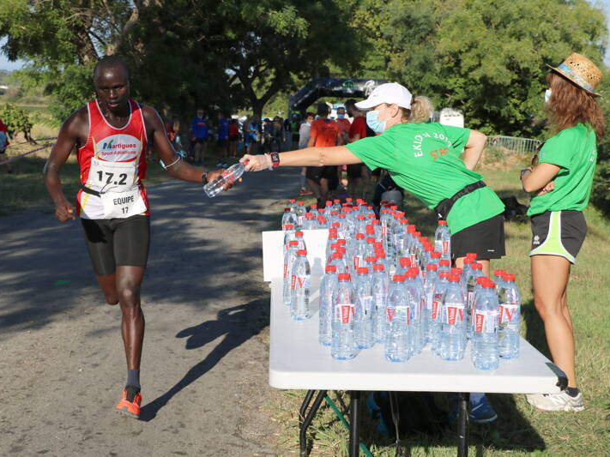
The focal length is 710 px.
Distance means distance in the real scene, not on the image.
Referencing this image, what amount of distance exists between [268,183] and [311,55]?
20.4 m

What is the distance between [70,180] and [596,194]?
1331 centimetres

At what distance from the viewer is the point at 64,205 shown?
492 cm

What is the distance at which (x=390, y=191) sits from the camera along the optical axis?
11.2 meters

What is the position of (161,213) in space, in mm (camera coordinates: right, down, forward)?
(-2852, -290, 14008)

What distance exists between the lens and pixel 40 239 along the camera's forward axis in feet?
36.1

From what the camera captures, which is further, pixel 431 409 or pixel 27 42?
pixel 27 42

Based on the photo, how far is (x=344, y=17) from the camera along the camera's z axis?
40.1 meters

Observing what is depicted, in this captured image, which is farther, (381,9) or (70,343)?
(381,9)

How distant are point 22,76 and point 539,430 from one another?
963 inches

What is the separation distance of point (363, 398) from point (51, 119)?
24.6 meters

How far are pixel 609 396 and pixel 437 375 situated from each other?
3.04 m

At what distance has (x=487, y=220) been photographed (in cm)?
487

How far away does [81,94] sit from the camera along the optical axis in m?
25.1

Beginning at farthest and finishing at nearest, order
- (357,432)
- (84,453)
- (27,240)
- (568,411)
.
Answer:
(27,240), (568,411), (84,453), (357,432)

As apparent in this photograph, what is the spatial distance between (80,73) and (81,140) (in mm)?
21106

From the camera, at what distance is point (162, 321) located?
707 cm

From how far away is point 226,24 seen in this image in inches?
1337

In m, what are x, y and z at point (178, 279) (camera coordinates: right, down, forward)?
(-1.57, 0.64, 8.78)

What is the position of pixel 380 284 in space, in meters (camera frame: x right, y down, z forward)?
(0.37, 0.28, 3.52)

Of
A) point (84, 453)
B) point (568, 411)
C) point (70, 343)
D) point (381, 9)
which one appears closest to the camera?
point (84, 453)

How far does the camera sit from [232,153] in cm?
3210
